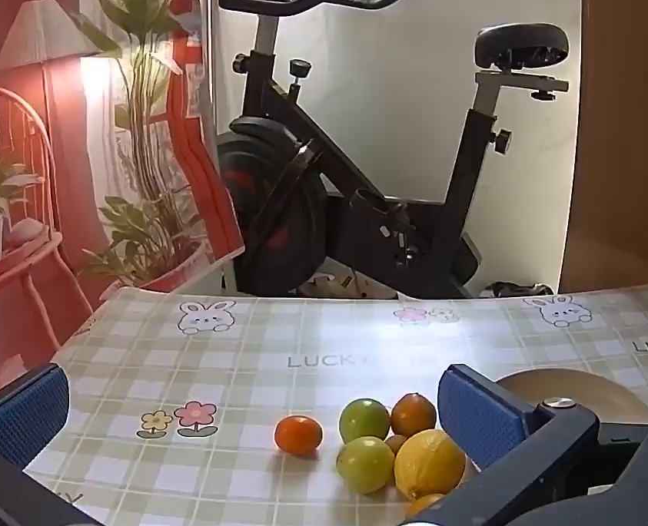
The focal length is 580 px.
The fruits at pixel [377, 444] appears at a camera distance of 44.7 cm.
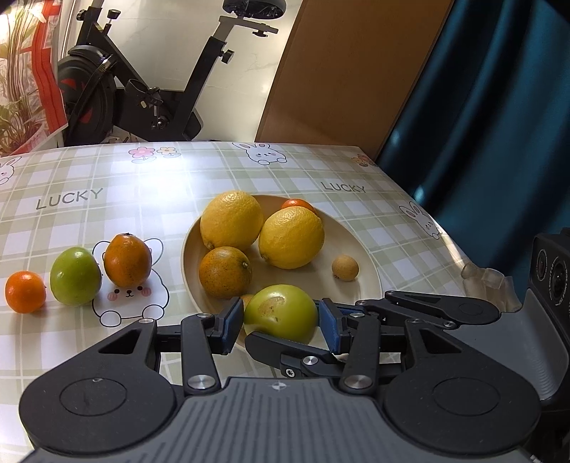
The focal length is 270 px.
The green fruit at pixel [76, 276] appears at a camera distance of 15.3 cm.
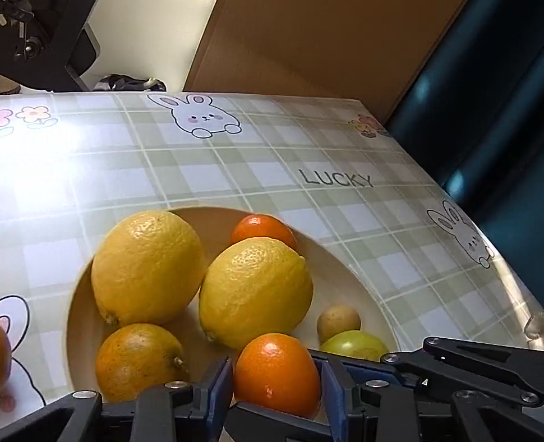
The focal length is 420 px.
The small orange at pixel [276, 375] appears at a camera distance of 13.6 cm.
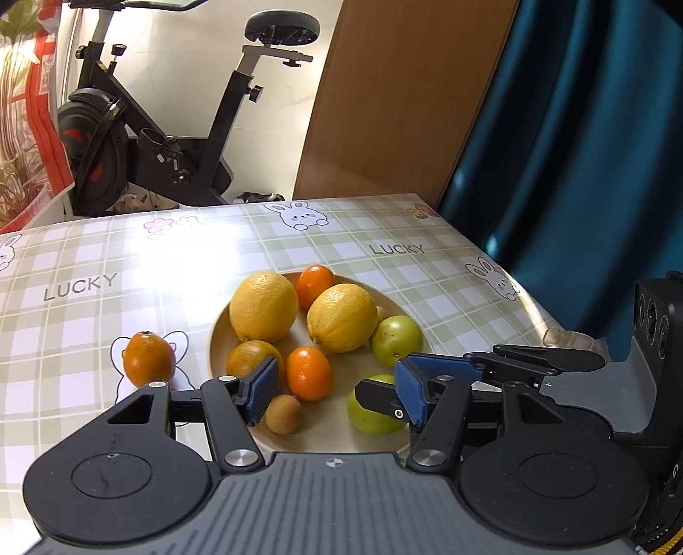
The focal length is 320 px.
The surface at [161, 200] appears at a camera distance of 113.1 cm.
